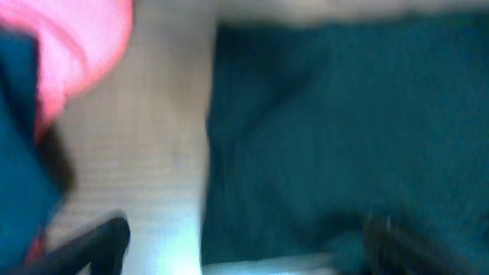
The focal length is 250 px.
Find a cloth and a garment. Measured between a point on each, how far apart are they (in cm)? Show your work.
Cloth: pixel (29, 195), depth ≈ 21.3 cm
Garment: pixel (80, 29), depth ≈ 25.0 cm
Gap in the image plane ≈ 16.1 cm
Depth gap = 25.0 - 21.3 = 3.7 cm
Total distance = sqrt(gap in the image plane^2 + depth gap^2) = sqrt(16.1^2 + 3.7^2) = 16.5 cm
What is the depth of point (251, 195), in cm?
27.7
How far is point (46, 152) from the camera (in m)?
0.251
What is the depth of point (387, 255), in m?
0.079
